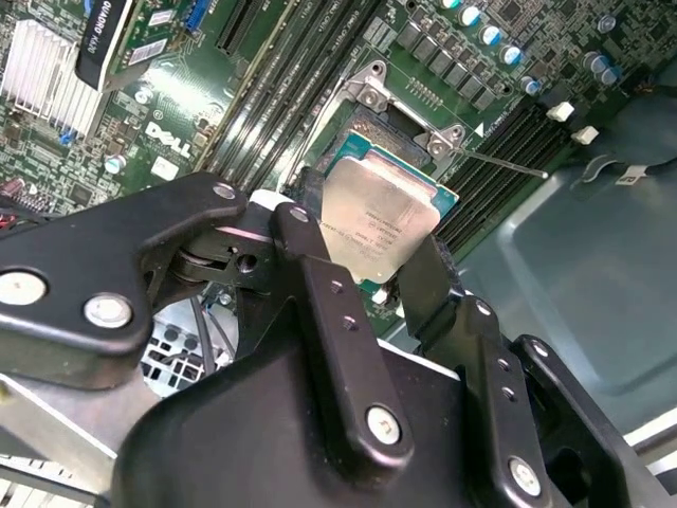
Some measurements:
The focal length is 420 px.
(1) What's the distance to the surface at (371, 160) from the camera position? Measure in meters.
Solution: It's 0.141 meters away.
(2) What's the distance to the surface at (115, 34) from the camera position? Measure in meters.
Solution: It's 0.143 meters away.
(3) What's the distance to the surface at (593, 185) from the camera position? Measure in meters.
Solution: It's 0.220 meters away.
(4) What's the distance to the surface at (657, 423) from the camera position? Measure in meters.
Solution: It's 0.132 meters away.
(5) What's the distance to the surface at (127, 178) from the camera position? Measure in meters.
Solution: It's 0.247 meters away.
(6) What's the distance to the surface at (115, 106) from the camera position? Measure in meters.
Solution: It's 0.224 meters away.
